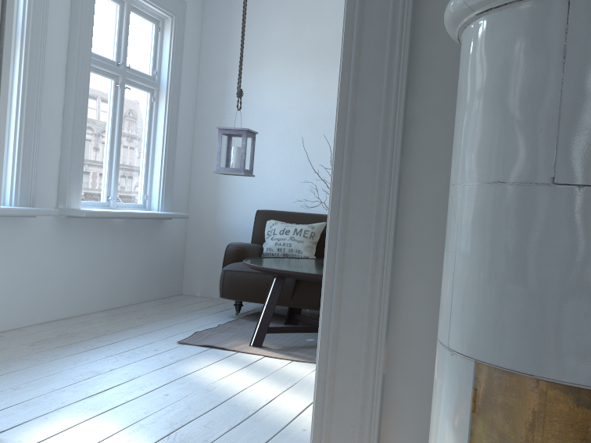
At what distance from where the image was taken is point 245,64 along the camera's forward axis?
6.21 m

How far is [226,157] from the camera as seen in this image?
188 inches

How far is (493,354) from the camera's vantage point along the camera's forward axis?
1.18 m

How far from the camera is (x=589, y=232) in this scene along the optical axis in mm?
1068

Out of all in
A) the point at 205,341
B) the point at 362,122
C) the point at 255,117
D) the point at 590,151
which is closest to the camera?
the point at 590,151

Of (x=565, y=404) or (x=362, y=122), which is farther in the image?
(x=362, y=122)

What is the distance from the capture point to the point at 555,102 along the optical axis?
3.64ft

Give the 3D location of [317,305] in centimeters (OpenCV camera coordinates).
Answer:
(16, 61, 497)

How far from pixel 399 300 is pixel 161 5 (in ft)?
14.5

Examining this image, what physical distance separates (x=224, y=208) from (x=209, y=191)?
0.22 metres

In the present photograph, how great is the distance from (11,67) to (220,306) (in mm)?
2546

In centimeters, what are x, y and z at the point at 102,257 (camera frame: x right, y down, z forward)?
(-141, 26, 515)

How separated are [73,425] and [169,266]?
3.53 m

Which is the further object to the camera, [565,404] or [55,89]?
[55,89]

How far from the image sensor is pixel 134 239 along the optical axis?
5.55 metres

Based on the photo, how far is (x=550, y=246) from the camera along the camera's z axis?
1.11m

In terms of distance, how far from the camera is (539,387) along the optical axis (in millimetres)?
1114

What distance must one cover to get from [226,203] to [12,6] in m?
3.84

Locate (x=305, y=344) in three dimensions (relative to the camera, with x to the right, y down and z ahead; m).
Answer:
(0.06, 0.79, 4.45)

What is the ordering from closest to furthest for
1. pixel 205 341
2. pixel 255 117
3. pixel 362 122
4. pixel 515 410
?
pixel 515 410, pixel 362 122, pixel 205 341, pixel 255 117

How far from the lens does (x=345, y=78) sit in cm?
178

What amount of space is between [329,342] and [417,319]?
24 centimetres

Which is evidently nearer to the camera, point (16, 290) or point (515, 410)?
point (515, 410)
